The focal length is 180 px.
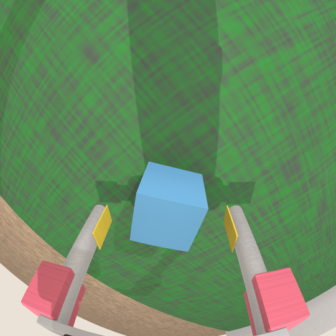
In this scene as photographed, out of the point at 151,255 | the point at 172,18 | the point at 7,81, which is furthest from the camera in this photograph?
the point at 151,255

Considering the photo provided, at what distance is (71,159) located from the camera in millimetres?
175

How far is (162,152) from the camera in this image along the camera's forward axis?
164 millimetres

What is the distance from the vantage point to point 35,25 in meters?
0.110

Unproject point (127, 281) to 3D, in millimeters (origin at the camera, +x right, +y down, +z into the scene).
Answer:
(-76, 203, 279)

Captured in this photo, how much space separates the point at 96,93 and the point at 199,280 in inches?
11.82

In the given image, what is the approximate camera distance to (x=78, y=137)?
0.535 ft

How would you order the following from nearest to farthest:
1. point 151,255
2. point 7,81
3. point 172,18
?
1. point 172,18
2. point 7,81
3. point 151,255

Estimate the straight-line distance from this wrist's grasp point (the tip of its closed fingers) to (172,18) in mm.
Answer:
164

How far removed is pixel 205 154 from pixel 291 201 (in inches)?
4.98

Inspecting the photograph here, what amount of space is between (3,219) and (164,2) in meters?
2.495

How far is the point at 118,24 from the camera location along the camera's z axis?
0.377 feet

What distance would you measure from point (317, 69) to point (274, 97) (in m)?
0.060

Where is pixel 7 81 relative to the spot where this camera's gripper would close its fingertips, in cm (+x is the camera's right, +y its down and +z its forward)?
(-18.8, -14.0, -1.5)

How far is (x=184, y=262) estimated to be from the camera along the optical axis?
23.7 centimetres

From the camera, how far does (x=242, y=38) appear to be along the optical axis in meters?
0.113

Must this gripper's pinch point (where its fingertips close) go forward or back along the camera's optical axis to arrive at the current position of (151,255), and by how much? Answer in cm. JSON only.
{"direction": "forward", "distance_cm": 8.2}

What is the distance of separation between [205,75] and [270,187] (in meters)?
0.131

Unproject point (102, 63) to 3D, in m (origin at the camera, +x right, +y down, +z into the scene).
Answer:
(-0.057, -0.089, 0.131)

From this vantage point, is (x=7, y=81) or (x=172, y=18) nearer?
(x=172, y=18)

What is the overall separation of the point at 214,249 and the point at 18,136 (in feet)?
0.943

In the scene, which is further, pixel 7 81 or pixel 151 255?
pixel 151 255

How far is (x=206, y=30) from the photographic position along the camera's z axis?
11.4 centimetres

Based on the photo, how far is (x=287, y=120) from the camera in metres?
0.139

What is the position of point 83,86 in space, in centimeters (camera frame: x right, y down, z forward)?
(-7.7, -7.2, 14.1)
